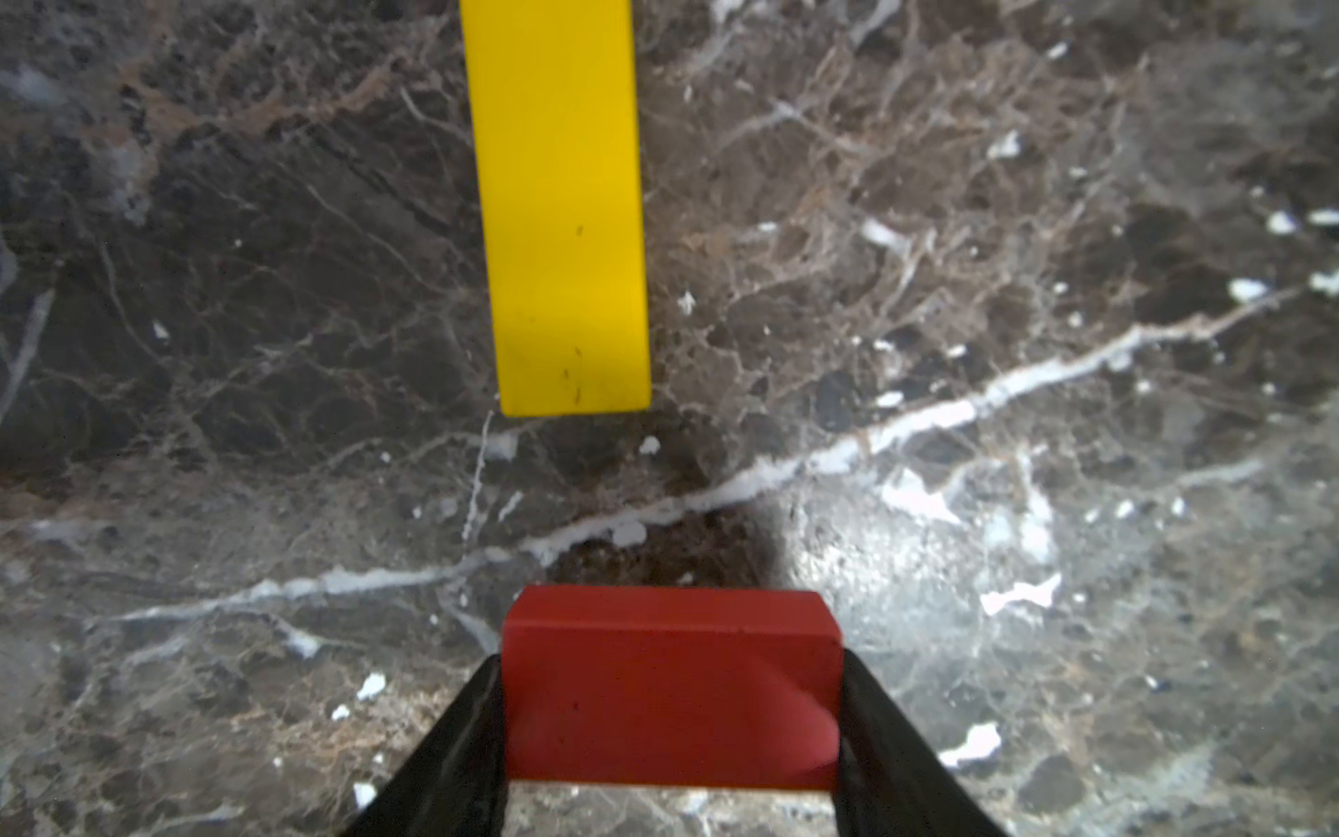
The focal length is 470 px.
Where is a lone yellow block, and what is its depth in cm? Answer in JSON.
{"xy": [565, 217], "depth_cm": 8.6}
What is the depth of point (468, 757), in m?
0.076
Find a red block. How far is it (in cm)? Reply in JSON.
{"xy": [669, 690], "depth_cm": 8.2}
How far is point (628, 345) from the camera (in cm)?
8.9
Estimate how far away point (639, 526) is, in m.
0.110
